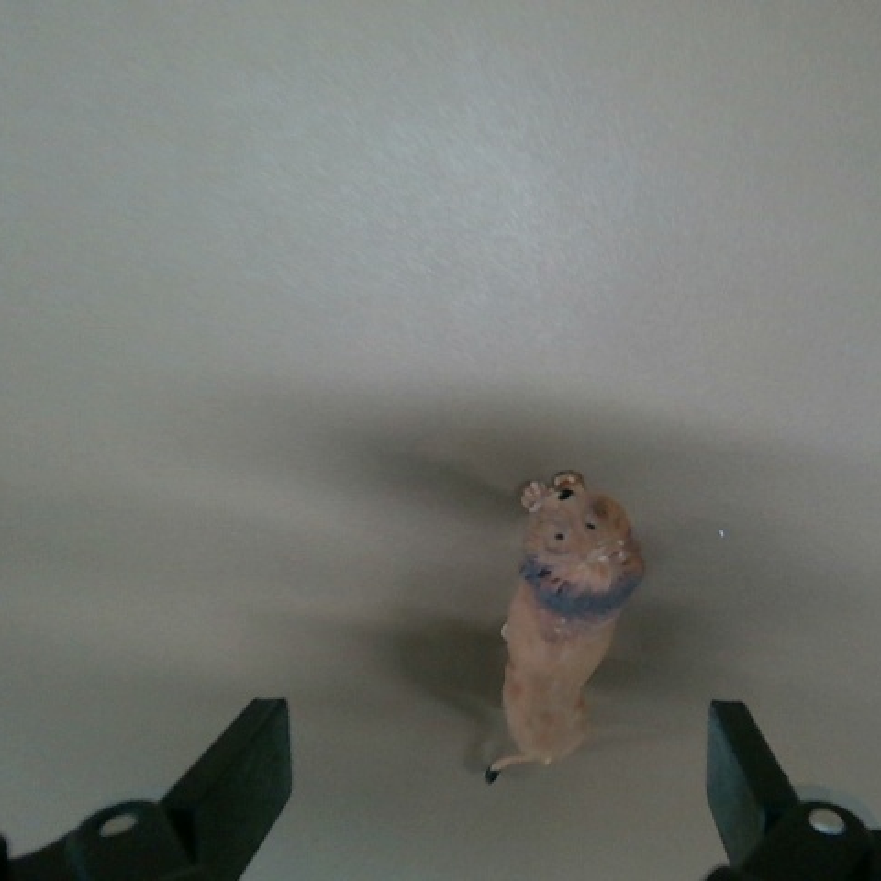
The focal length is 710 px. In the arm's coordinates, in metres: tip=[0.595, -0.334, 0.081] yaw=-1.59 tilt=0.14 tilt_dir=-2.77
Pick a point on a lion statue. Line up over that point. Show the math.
Lion statue: pixel (568, 615)
Where the gripper would land: (502, 617)
Error right in the image: about 0.018 m
Error up in the image: about 0.012 m
Image right, in the arm's axes = (cos(yaw), sin(yaw)) = (cos(-1.59), sin(-1.59)) = (-0.019, -1.000)
Image up, in the arm's axes = (-sin(yaw), cos(yaw)) = (1.000, -0.019)
Move = error right * image right + error up * image up = 0.018 * (-0.019, -1.000) + 0.012 * (1.000, -0.019) = (0.012, -0.018) m
New position = tip + move = (0.595, -0.334) + (0.012, -0.018) = (0.607, -0.352) m
Distance to move = sqrt(0.012^2 + (-0.018)^2) = 0.022 m
Already lined up (within 0.02 m)? 0.022 >= 0.02, so no
